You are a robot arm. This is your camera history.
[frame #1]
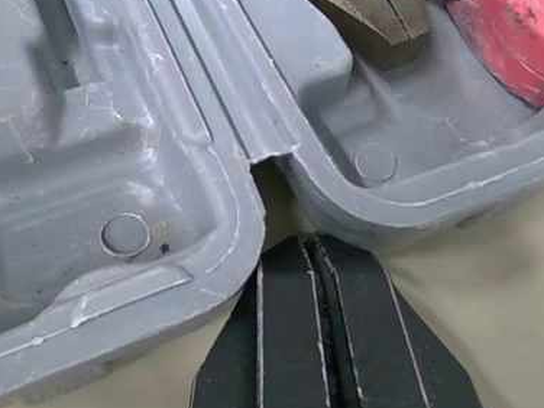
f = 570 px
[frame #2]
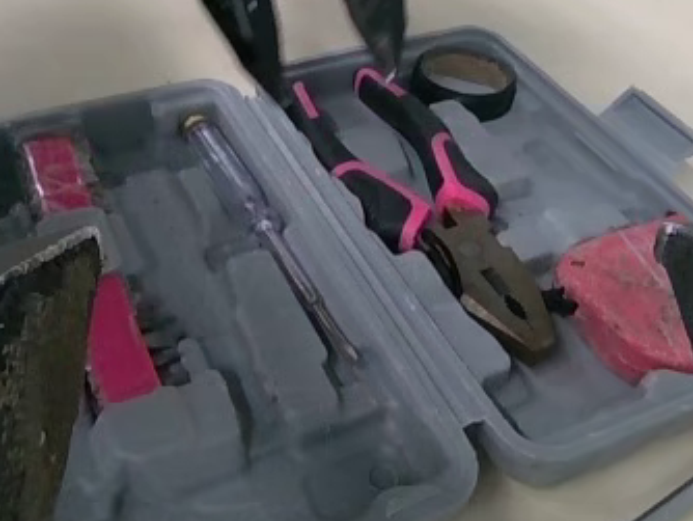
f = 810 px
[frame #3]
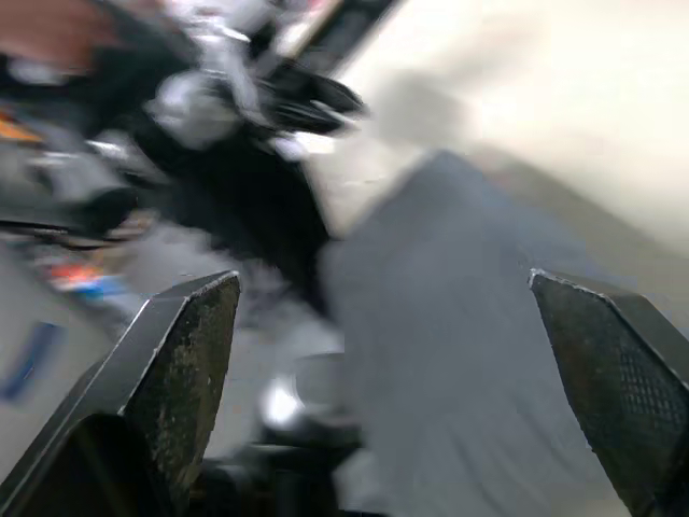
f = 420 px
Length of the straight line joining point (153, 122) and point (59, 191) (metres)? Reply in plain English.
0.107 metres or so.

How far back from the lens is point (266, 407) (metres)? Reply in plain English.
0.403 metres or so.

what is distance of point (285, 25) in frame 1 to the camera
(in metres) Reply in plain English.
The depth is 0.107 metres.

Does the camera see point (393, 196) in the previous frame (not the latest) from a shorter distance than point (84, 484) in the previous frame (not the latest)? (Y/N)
N.

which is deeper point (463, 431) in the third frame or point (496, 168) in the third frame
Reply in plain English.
My answer is point (496, 168) in the third frame.

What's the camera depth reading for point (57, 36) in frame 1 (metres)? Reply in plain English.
It's 0.110 metres away.

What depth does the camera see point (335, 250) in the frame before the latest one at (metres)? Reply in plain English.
Estimated at 0.262 metres.

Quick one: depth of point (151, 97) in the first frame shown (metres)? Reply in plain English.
It's roughly 0.095 metres from the lens.

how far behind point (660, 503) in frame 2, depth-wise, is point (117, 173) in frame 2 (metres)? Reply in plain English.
0.062 metres behind.

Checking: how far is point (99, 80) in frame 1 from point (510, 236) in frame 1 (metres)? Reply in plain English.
0.081 metres

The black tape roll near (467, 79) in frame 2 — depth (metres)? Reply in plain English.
0.347 metres or so.

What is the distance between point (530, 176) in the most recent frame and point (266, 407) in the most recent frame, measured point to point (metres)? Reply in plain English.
0.306 metres

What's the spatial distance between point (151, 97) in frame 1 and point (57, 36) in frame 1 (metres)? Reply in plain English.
About 0.030 metres apart.

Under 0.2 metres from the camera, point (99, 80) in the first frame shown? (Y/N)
Y.

